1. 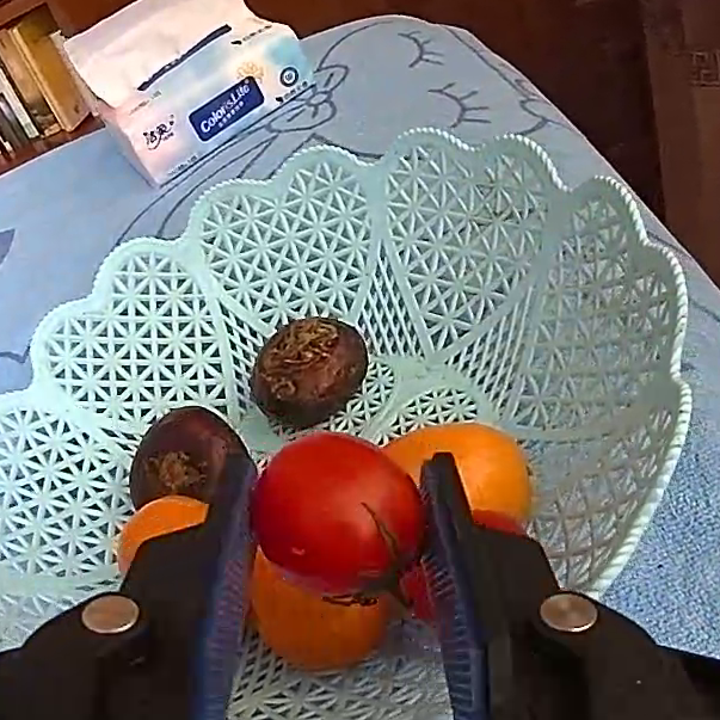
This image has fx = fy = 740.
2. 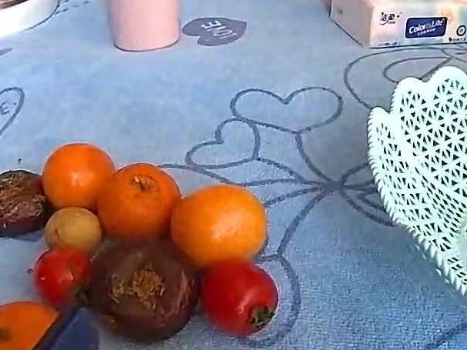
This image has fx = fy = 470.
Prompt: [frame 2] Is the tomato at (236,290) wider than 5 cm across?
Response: no

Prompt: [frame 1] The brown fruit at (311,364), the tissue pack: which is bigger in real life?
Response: tissue pack

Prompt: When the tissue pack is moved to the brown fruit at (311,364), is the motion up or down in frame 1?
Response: down

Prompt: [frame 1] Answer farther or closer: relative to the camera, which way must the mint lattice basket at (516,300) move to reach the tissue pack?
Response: farther

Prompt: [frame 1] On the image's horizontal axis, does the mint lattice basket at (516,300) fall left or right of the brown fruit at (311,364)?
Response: right

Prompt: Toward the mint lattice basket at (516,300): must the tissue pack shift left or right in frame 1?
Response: right

